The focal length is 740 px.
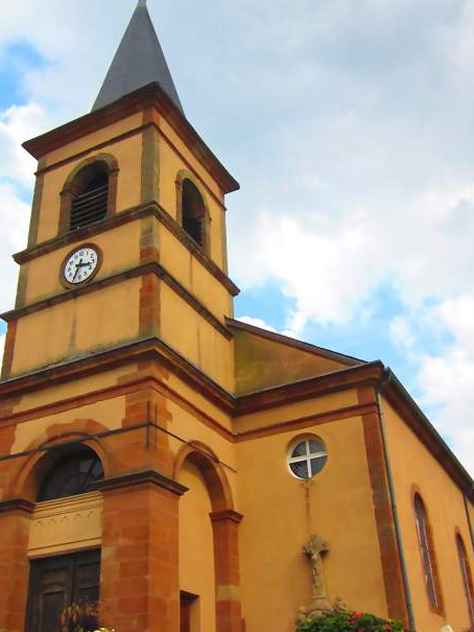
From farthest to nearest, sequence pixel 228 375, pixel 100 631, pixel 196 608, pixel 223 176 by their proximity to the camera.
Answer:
pixel 223 176 → pixel 228 375 → pixel 196 608 → pixel 100 631

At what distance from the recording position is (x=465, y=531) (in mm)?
22591

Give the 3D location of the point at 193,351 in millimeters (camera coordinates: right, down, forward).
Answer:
(-966, 792, 16548)

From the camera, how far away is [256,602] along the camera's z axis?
14887mm

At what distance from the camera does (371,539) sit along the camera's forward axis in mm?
14371

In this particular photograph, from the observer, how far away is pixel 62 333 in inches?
644

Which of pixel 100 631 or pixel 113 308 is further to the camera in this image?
pixel 113 308

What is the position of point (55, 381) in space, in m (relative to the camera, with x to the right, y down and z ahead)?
(-3.78, 1.37, 15.45)

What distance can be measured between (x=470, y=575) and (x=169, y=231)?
42.8 feet

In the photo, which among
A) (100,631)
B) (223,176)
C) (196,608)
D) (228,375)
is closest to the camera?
(100,631)

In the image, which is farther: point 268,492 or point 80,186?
point 80,186

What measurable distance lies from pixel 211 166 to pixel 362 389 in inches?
335

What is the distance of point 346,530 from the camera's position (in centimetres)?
1473

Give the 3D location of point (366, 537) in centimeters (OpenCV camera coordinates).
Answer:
(254, 432, 1443)

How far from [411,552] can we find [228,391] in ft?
17.3

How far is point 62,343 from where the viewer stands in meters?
16.2

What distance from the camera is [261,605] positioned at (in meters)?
14.8

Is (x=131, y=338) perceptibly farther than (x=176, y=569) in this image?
Yes

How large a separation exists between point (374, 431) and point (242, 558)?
12.5 ft

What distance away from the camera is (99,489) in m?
13.4

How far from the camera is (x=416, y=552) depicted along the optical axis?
15.5 meters

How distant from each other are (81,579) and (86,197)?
371 inches

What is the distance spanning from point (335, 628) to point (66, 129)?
14213mm
